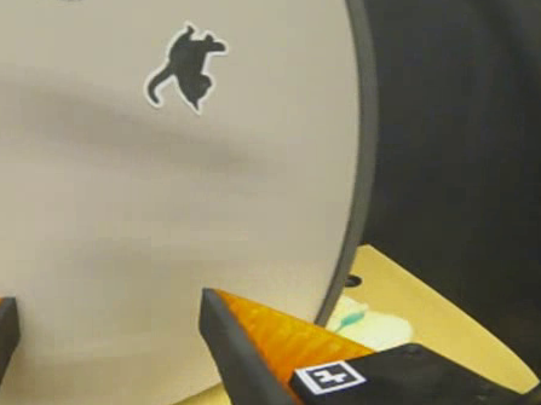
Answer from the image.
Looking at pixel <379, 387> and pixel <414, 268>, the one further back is pixel <414, 268>.
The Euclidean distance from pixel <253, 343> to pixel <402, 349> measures 5 centimeters.
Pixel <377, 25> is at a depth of 80 centimeters.
